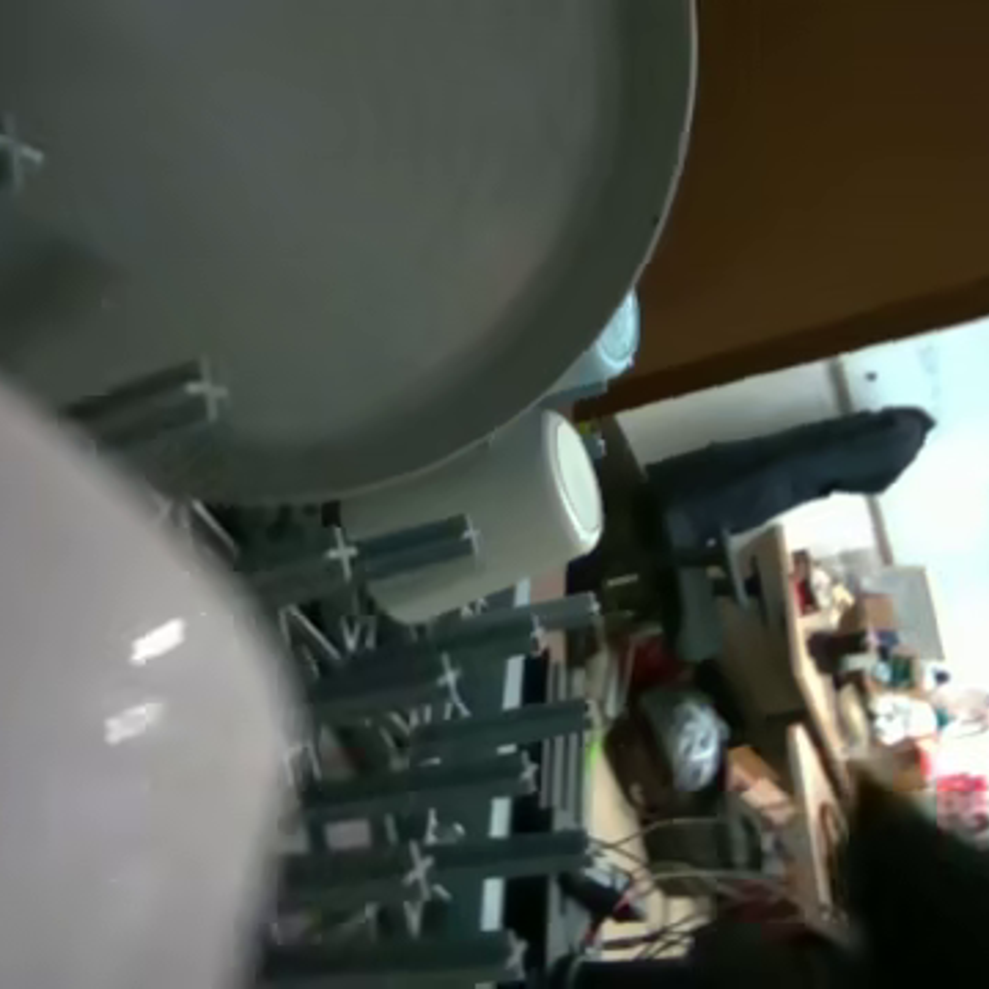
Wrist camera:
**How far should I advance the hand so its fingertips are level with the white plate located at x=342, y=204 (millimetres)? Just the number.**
141

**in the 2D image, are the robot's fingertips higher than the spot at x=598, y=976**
yes

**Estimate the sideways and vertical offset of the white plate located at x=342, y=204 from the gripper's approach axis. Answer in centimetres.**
left by 3.6 and up by 4.3

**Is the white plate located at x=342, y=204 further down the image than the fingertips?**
no

